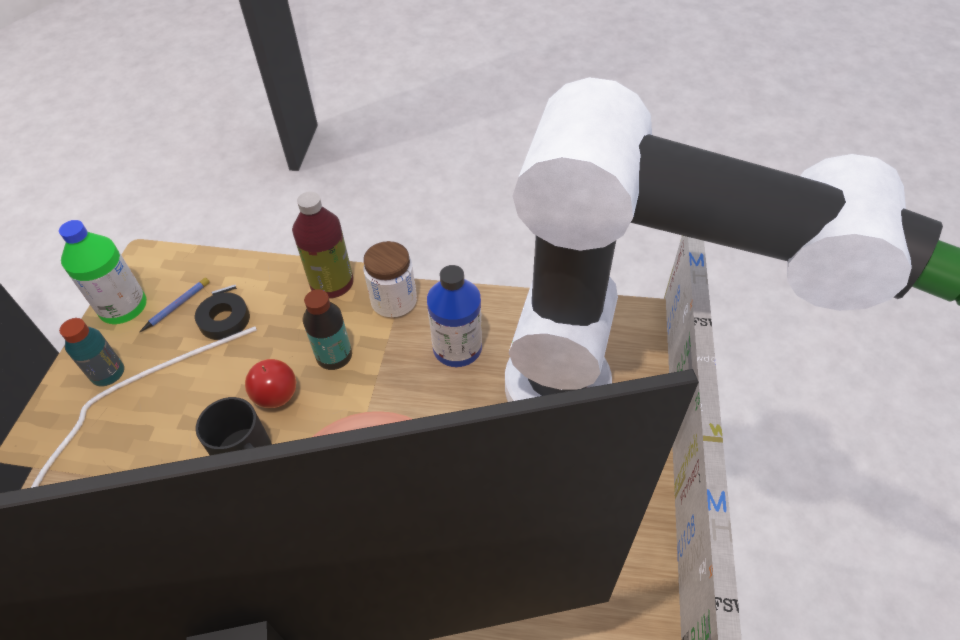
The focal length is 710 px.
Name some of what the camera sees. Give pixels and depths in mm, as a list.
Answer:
- bottle (455, 318): 884 mm

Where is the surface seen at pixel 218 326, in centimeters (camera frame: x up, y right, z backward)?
(-0.9, -36.4, -99.5)

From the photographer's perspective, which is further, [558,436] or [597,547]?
[597,547]

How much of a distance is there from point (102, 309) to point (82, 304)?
1.368m

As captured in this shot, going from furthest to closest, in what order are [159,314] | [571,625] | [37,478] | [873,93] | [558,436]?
[873,93] → [159,314] → [37,478] → [571,625] → [558,436]

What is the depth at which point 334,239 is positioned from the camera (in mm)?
968

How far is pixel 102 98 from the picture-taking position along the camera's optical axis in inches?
111.38

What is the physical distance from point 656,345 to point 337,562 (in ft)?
2.104

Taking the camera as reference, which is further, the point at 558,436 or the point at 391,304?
the point at 391,304

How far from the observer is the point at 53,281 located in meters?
2.241

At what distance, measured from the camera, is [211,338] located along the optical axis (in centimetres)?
100.3

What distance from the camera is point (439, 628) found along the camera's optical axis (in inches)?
23.87

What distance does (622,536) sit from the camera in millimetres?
514

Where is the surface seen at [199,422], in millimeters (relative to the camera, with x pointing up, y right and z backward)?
(-120, -328, -836)

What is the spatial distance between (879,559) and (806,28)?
2.309m

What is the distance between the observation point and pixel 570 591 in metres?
0.596

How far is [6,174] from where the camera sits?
2.559m

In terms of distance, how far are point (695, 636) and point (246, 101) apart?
8.709ft
